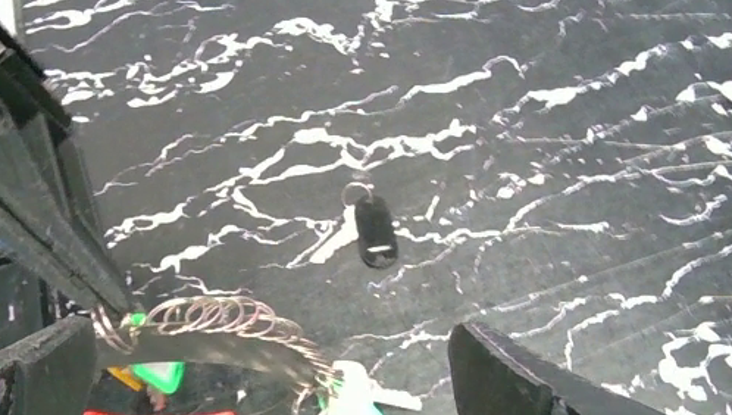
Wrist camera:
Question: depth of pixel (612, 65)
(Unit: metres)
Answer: Estimated at 0.449 m.

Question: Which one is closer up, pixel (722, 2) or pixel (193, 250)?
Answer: Should be pixel (193, 250).

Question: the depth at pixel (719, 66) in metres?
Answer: Roughly 0.443 m.

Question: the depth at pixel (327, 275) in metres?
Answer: That's 0.374 m.

